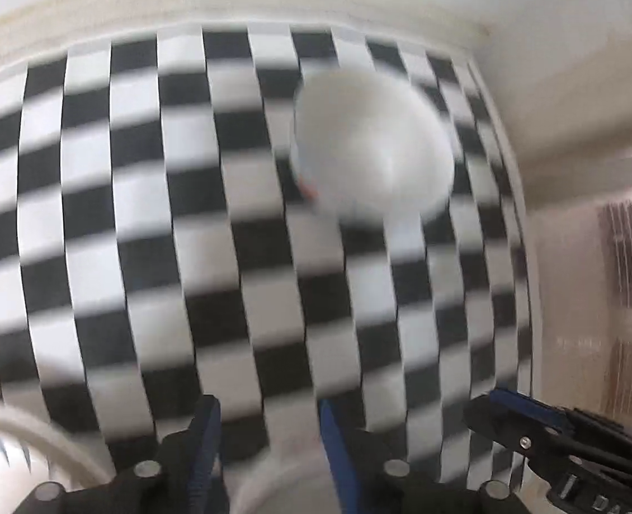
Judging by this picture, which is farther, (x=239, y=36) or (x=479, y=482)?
(x=479, y=482)

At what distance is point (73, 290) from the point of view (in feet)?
0.65

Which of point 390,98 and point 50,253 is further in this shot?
point 390,98

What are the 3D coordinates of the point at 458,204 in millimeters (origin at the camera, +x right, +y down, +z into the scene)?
(143, -56, 321)

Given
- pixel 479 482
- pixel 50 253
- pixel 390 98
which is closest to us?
pixel 50 253

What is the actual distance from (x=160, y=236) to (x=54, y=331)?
106 mm

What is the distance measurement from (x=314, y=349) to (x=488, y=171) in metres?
0.28

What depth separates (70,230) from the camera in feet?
0.65

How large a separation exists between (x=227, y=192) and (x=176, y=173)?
41 mm

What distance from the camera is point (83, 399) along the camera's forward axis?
191 mm

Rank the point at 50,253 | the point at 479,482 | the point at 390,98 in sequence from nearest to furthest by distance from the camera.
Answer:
1. the point at 50,253
2. the point at 390,98
3. the point at 479,482

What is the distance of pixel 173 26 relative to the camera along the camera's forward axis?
23.6cm

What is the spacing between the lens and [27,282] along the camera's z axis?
0.601 ft

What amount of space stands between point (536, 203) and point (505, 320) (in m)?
0.18

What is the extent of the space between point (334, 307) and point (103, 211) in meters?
0.19

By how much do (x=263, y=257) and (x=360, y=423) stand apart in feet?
0.53

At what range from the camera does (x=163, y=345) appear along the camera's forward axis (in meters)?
0.22

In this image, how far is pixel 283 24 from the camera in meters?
0.27

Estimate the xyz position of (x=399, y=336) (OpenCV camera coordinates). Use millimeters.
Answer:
(73, 67, 284)

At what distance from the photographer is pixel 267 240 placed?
0.25 metres

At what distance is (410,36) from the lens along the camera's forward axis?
1.040 feet

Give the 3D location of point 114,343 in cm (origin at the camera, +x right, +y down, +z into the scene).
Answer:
(-14.1, 5.7, 20.5)

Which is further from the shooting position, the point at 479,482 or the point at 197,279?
the point at 479,482
